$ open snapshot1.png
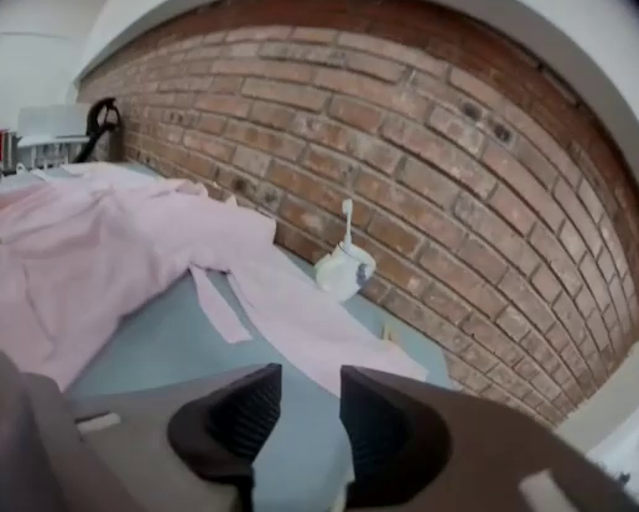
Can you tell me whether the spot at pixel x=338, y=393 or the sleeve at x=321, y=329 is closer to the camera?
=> The spot at pixel x=338, y=393 is in front.
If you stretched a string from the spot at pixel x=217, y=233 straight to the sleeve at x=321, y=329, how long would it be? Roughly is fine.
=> Straight line: 9in.
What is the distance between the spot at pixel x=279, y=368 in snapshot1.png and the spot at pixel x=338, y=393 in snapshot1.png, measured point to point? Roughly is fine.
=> Roughly 4in.
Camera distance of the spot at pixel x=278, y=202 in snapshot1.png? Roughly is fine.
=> About 16in.
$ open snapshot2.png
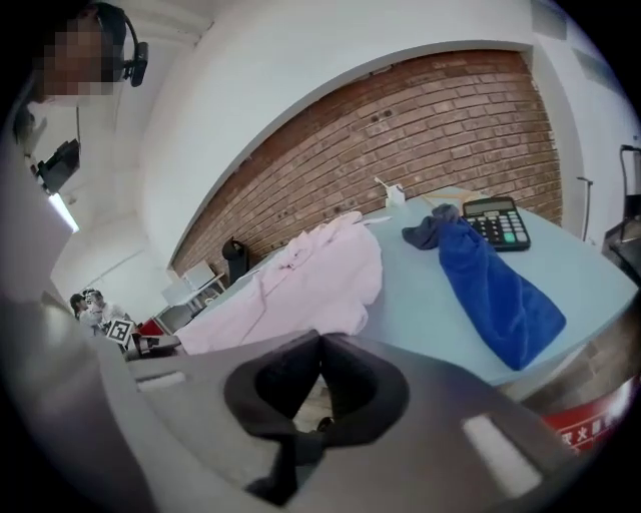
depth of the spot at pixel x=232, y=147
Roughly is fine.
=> It's about 29in away.
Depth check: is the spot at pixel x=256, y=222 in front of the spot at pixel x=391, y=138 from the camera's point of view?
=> No
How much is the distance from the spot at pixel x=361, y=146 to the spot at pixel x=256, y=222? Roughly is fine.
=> It's about 35in.
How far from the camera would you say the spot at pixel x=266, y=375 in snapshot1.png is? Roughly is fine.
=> Roughly 4in from the viewpoint.
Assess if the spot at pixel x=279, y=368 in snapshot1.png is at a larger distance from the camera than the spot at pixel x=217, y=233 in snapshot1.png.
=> No
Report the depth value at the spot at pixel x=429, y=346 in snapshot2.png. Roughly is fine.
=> It's about 5in away.
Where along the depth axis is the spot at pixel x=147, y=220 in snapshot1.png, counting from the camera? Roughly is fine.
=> Approximately 9in.
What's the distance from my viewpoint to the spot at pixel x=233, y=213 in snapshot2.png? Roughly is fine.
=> That's 45in.
